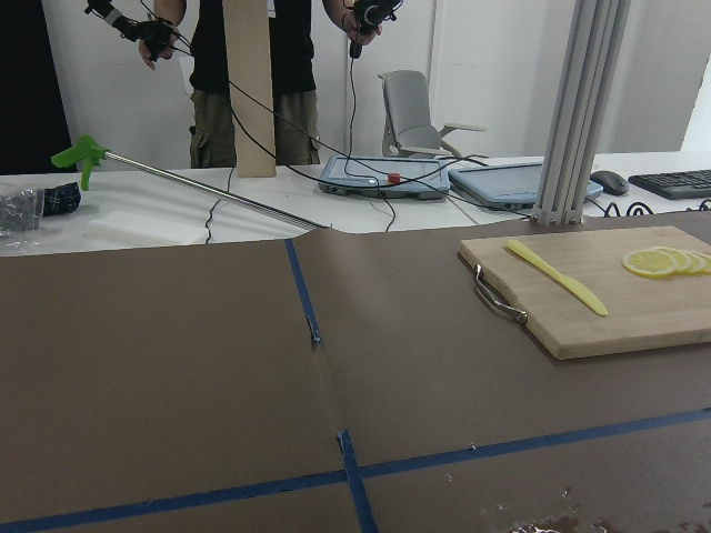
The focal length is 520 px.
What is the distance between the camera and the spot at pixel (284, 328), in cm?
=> 51 cm
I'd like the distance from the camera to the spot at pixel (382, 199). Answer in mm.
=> 1148 mm
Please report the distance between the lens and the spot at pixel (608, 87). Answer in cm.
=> 66 cm
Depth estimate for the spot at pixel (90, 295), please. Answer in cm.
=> 56 cm
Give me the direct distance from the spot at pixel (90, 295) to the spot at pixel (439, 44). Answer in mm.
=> 2376 mm
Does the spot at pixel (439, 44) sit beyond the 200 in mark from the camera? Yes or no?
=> no
